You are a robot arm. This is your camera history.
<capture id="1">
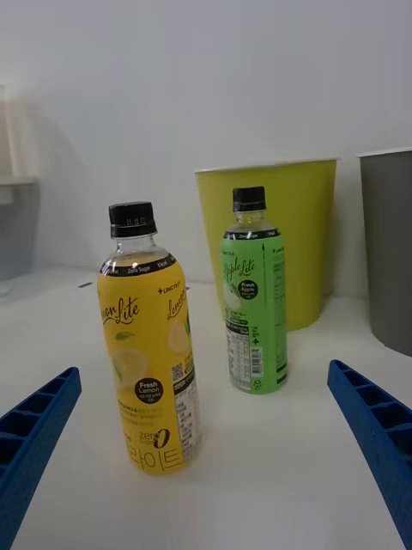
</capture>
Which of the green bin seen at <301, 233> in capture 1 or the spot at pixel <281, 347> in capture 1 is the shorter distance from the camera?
the spot at pixel <281, 347> in capture 1
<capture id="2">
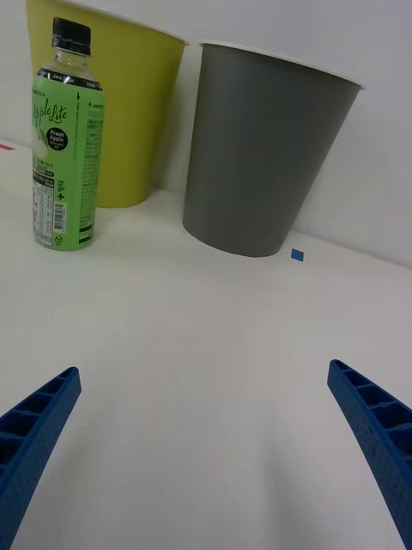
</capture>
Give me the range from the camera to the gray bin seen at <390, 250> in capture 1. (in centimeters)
36.6 cm
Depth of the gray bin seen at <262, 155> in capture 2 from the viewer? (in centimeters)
38.3 cm
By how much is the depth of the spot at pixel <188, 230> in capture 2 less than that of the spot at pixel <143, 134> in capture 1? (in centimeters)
21.6 cm
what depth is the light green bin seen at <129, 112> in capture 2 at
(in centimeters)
41.9 cm
